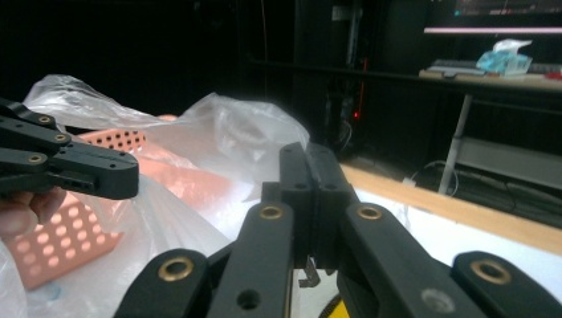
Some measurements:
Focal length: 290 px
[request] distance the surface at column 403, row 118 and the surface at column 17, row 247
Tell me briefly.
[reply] ~183.1 cm
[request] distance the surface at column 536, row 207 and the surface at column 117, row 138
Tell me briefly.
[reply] ~195.9 cm
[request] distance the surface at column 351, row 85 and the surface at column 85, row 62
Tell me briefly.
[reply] ~152.1 cm
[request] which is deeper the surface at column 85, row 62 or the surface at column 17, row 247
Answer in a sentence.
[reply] The surface at column 85, row 62, it's more distant.
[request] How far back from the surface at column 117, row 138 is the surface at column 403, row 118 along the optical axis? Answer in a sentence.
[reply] That's about 126.5 cm.
